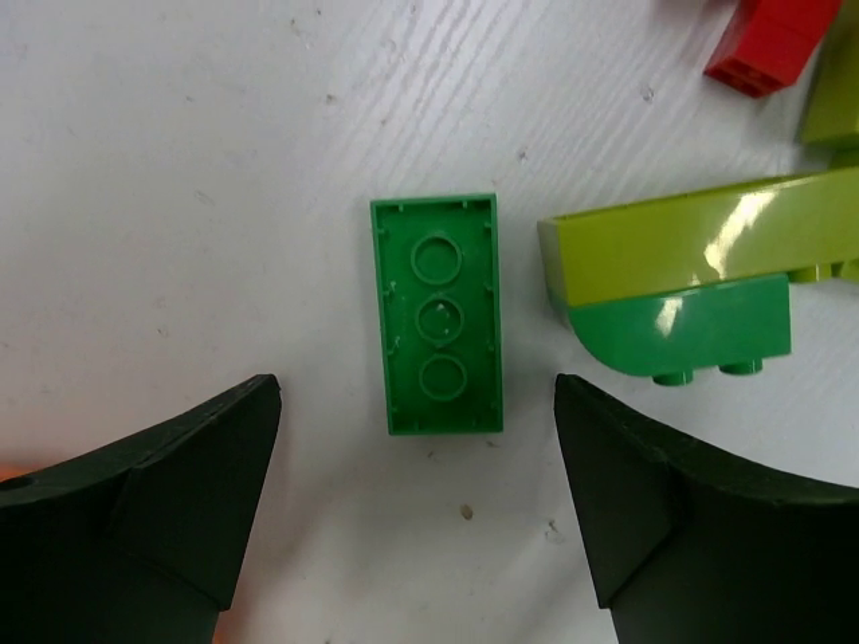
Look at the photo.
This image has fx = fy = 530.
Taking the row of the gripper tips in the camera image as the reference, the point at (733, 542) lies below it.
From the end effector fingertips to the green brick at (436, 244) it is 4 cm.
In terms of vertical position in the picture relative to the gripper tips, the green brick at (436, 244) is further up.
